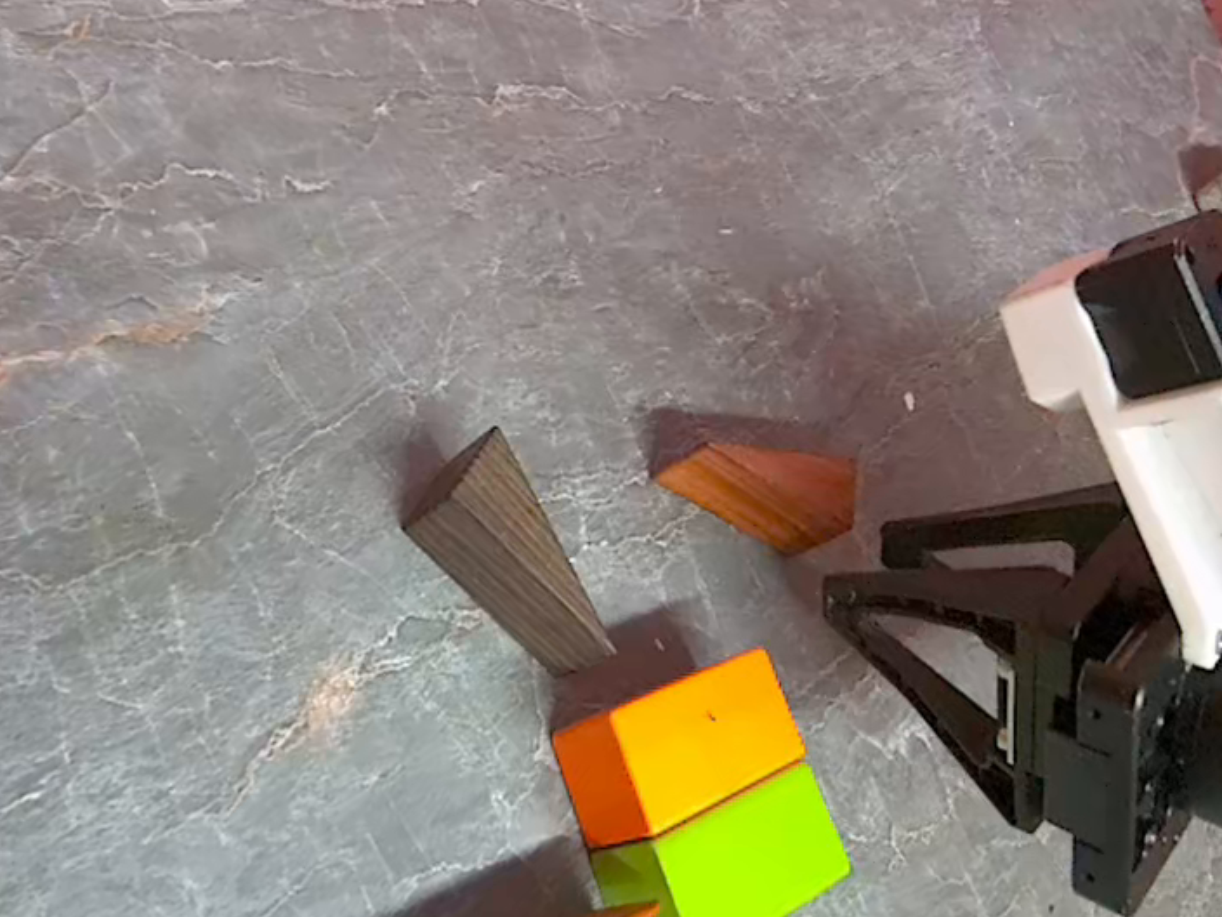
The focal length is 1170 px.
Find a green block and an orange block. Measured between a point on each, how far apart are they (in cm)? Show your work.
Green block: at (743, 864), depth: about 30.1 cm
Orange block: at (651, 763), depth: about 29.8 cm
Difference across the image: about 3.5 cm
Depth difference = 30.1 - 29.8 = 0.3 cm
Total distance = sqrt(difference across the image^2 + depth difference^2) = sqrt(3.5^2 + 0.3^2) = 3.5 cm
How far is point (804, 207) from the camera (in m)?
0.478
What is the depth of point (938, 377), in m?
0.479
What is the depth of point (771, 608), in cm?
38.1
